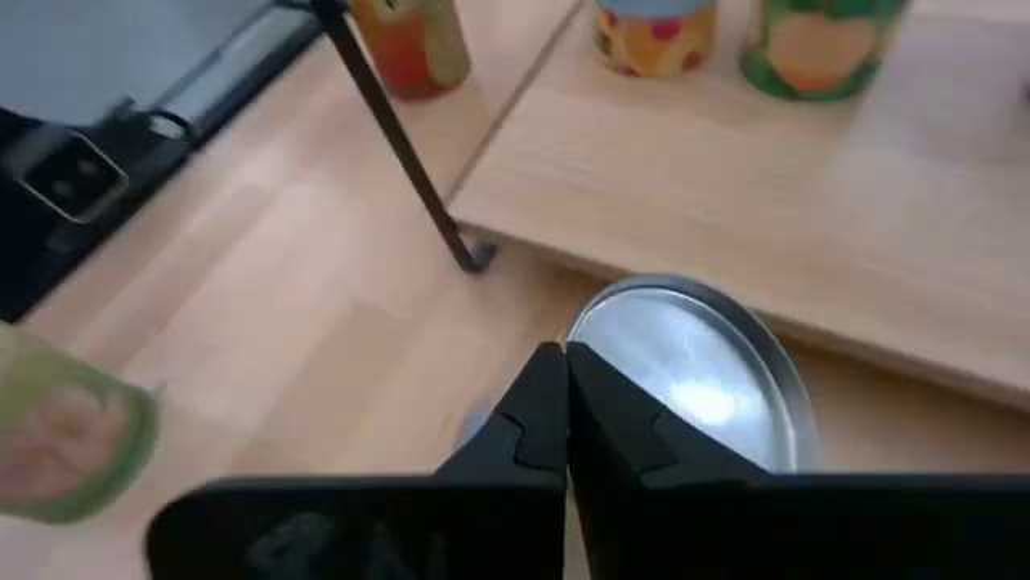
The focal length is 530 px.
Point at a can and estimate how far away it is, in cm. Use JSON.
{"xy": [655, 33], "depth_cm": 24.6}
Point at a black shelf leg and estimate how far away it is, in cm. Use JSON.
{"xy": [473, 258], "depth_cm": 27.0}
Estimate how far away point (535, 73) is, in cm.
29.2
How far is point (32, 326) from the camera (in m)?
0.303
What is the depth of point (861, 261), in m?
0.196
